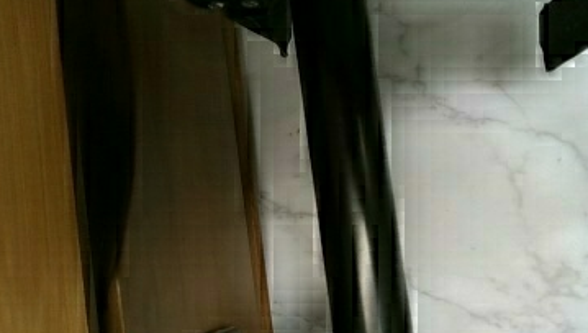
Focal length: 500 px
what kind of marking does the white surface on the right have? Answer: It has thin grey veins running across it, like marble.
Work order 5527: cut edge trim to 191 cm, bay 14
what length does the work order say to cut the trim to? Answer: The trim is to be cut to 191 cm.
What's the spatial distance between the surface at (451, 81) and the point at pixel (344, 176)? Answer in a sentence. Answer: The surface at (451, 81) and the point at pixel (344, 176) are 9.8 cm apart.
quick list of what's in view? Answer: brown wood-look panels, a long glossy black bar, a white veined surface, dark pieces at the top edge
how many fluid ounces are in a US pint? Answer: A US pint has 16 US fluid ounces.
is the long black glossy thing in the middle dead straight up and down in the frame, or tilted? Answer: It's tilted slightly, with its top leaning to the left.
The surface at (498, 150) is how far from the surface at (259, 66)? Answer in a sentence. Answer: The surface at (259, 66) and the surface at (498, 150) sit about 10.7 cm from each other.
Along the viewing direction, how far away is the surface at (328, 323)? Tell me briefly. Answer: The surface at (328, 323) sits 21.4 cm from the camera.
